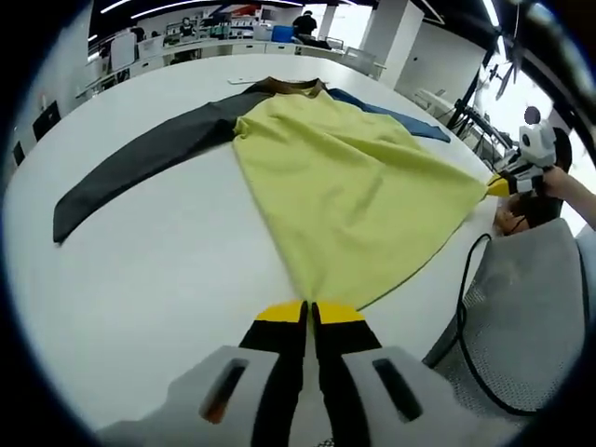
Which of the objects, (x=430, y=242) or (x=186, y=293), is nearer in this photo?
(x=186, y=293)

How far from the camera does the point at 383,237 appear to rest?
17.6 cm

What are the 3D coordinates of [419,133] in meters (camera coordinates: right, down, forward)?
(0.276, -0.207, 0.393)

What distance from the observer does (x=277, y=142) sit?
229mm

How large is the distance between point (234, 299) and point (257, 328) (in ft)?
0.178

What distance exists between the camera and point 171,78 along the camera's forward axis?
1.276 feet

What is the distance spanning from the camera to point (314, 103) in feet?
1.076

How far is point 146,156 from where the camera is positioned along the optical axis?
0.175m

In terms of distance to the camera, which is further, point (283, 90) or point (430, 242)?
point (283, 90)

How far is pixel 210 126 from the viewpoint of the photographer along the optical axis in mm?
226

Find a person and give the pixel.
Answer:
(304,24)

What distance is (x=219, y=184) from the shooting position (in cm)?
17.7

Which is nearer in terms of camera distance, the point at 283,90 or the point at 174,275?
the point at 174,275

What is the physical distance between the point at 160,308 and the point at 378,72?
4.021m

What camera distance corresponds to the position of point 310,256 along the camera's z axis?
0.491ft

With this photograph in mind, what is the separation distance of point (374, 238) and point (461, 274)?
130 mm

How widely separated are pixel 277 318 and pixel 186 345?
7.7cm

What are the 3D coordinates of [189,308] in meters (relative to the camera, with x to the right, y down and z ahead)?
(-0.082, 0.063, 0.108)
